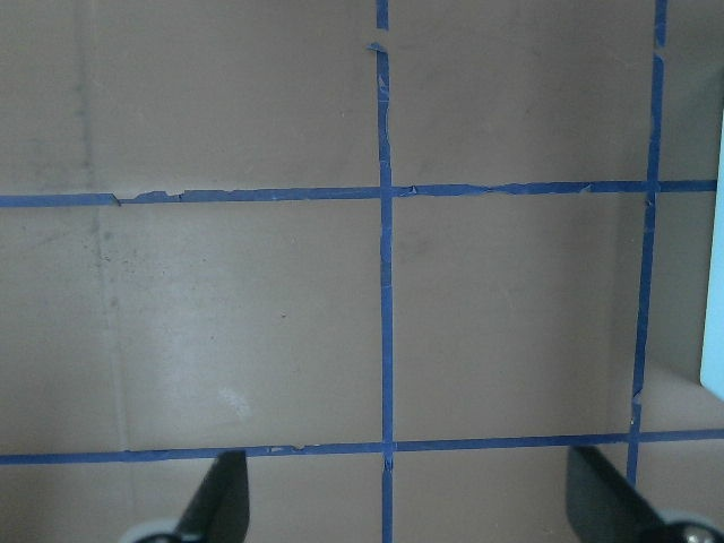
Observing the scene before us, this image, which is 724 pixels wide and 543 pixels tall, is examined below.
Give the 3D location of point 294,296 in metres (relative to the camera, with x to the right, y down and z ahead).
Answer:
(-0.067, 0.026, 0.474)

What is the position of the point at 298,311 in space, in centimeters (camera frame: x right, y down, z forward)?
(-6.4, 4.0, 47.6)

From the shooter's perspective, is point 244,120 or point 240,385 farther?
point 240,385

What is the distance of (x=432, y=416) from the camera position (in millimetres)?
498

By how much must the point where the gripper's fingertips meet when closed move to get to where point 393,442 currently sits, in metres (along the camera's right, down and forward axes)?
(0.012, 0.108, 0.341)

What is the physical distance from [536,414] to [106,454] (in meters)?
0.41

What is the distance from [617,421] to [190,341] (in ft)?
1.35

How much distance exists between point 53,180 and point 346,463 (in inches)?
14.46

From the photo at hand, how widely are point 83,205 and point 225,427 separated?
237 millimetres

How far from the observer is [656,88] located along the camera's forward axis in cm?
45.4

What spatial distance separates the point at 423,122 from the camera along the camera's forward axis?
45.2 centimetres

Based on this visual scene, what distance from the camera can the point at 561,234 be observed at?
473 millimetres

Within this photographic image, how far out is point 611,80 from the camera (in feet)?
1.48

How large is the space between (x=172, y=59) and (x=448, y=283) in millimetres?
305

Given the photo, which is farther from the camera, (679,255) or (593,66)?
(679,255)

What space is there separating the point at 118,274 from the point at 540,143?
391 mm

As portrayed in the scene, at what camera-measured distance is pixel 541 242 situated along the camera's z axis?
1.553 feet

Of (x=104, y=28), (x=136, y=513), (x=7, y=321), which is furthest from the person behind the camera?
(x=136, y=513)

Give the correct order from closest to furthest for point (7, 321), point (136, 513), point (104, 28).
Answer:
1. point (104, 28)
2. point (7, 321)
3. point (136, 513)

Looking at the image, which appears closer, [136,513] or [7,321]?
[7,321]

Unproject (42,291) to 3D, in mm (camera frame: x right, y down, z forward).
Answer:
(-291, 21, 465)

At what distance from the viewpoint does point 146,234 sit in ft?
1.51

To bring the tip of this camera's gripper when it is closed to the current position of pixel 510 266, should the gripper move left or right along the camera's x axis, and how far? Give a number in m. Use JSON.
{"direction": "right", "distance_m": 0.118}

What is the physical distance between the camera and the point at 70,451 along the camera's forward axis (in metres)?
0.49

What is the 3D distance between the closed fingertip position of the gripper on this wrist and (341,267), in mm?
319

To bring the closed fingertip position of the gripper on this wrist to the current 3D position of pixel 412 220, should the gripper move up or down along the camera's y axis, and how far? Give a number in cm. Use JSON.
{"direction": "up", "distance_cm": 10.3}

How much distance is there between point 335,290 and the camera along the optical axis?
47.4 cm
